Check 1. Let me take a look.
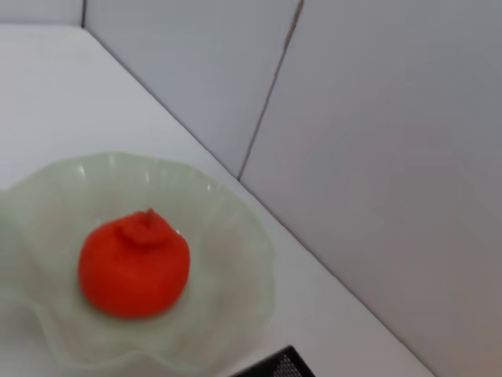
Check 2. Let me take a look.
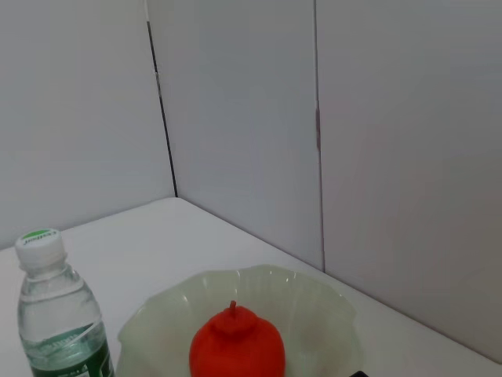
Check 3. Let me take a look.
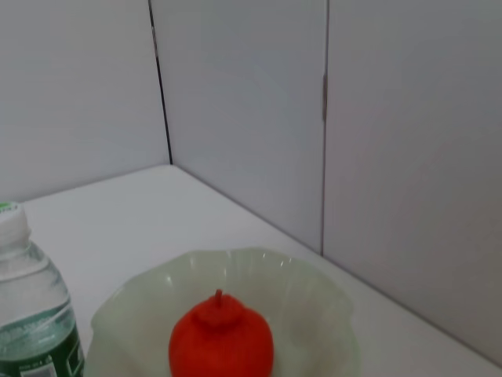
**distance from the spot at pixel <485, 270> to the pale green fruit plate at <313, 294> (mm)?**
143

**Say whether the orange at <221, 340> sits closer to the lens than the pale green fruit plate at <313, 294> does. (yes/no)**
Yes.

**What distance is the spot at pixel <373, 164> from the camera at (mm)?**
456

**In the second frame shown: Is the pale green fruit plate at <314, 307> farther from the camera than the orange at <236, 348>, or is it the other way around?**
pale green fruit plate

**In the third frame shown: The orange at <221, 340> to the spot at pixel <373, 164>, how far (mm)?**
216

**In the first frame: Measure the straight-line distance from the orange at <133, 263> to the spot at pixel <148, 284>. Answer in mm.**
19

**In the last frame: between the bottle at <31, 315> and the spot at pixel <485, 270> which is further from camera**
spot at pixel <485, 270>

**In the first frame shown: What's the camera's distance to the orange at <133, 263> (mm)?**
352

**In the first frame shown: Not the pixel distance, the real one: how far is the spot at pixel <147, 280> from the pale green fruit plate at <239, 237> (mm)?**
100

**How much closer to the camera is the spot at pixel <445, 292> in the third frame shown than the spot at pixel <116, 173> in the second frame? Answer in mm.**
397

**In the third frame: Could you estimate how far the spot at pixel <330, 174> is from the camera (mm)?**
510

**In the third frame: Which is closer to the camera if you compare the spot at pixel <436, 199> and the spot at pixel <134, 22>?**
spot at pixel <436, 199>

